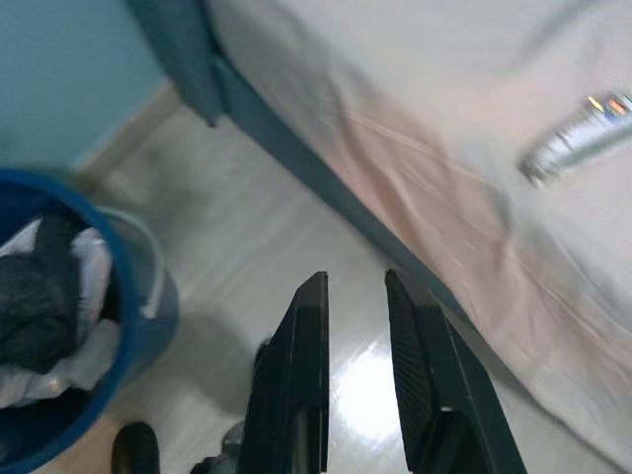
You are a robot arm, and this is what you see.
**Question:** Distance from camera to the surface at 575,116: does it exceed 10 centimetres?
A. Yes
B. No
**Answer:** A. Yes

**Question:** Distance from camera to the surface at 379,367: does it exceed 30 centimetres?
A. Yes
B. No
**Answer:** A. Yes

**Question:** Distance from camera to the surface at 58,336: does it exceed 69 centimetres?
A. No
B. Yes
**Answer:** A. No

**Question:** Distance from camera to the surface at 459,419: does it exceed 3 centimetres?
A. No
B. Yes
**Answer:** B. Yes

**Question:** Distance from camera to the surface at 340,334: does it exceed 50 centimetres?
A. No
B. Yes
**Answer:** B. Yes

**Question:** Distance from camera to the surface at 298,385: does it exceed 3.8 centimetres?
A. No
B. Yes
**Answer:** B. Yes

